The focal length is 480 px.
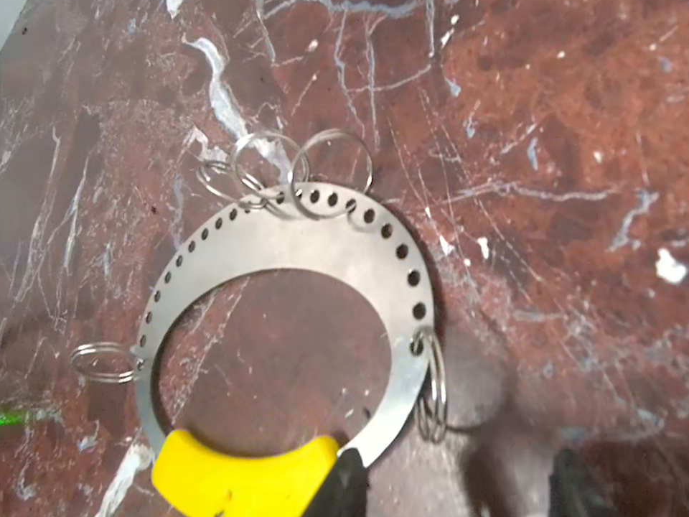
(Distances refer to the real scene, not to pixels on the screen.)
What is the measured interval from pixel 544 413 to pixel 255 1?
18.7cm

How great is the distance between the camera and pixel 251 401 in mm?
165

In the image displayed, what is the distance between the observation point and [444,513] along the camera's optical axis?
114 millimetres

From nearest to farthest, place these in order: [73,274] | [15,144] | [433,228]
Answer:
[433,228], [73,274], [15,144]

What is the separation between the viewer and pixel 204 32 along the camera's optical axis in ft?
0.757

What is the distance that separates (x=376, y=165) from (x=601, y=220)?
0.069 meters

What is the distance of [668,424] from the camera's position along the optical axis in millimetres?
84

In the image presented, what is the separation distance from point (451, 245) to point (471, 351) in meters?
0.025

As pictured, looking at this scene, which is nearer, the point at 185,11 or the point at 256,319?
the point at 256,319

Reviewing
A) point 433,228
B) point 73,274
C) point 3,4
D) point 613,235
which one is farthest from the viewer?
point 3,4

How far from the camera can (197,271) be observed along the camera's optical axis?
19.6cm

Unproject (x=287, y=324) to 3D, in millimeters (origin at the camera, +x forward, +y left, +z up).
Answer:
(160, 15, -18)

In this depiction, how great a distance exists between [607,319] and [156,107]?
222 millimetres

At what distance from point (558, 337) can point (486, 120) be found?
0.180 feet

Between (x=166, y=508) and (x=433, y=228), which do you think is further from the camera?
(x=166, y=508)

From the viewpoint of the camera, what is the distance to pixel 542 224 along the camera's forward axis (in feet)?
0.348

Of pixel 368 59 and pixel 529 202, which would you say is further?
pixel 368 59

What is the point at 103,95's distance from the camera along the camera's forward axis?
29.1 cm

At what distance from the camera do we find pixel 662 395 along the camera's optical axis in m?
0.085

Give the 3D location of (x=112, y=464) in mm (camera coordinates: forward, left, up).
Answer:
(213, 81, -69)

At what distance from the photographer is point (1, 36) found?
1.627 ft

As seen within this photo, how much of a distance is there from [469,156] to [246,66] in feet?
0.385

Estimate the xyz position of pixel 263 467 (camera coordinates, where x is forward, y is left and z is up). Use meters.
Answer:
(0.152, 0.020, -0.053)
